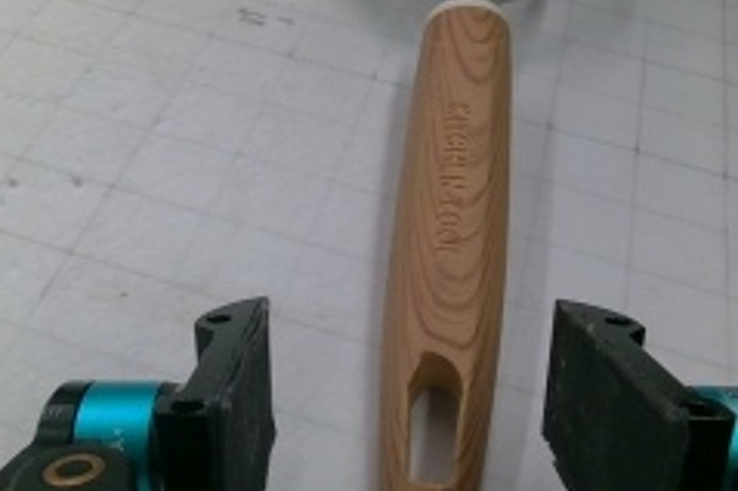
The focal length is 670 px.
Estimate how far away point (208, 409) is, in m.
0.069
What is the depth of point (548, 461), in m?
0.129
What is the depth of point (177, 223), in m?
0.150
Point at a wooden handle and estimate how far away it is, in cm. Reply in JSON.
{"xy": [452, 205], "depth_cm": 13.2}
